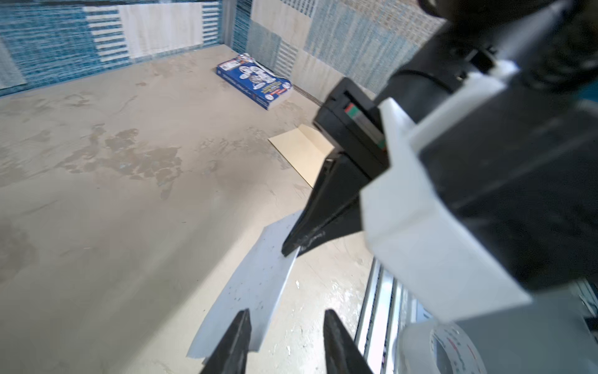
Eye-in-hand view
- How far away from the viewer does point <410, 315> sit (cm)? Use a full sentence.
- Along the camera's viewing axis, point <410, 315> is 36.1 centimetres out.
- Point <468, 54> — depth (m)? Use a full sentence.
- Seen from the camera, point <468, 54> lies at a depth of 0.115 metres.
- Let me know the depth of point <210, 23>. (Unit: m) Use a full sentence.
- The camera is separated from point <210, 23> by 0.705 metres.
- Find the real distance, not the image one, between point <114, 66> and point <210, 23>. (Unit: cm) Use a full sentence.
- The Euclidean distance from point <114, 66> to point <210, 23> measures 33.6 centimetres.
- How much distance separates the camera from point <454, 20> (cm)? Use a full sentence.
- Point <454, 20> has a depth from the camera of 11.2 centimetres.
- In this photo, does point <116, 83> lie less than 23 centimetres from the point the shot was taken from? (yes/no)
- no
